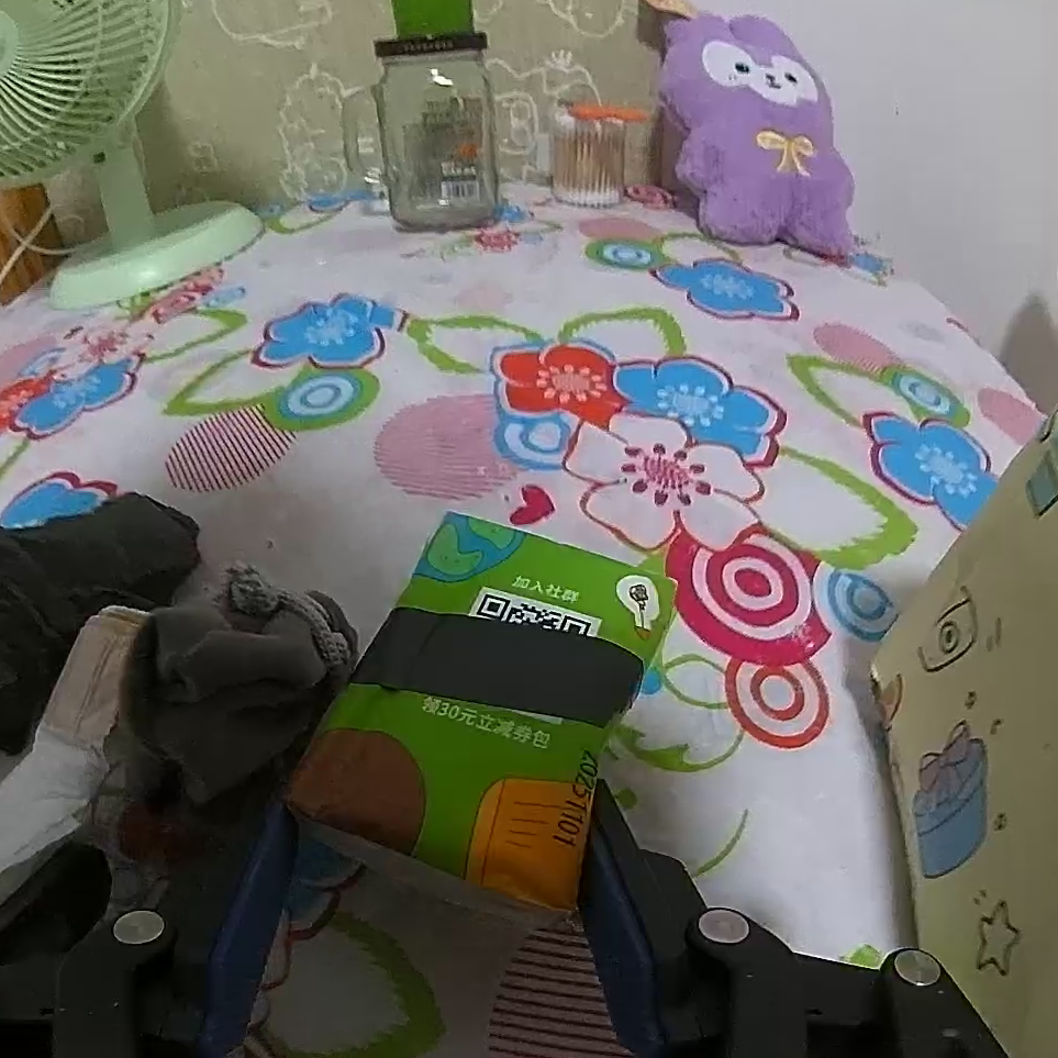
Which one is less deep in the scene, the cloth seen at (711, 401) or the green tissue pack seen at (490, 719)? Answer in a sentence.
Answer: From the camera's viewpoint, the closer of the cloth seen at (711, 401) and the green tissue pack seen at (490, 719) is the green tissue pack.
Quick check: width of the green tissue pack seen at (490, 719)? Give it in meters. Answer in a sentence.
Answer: The width across the green tissue pack seen at (490, 719) works out to 0.046 metres.
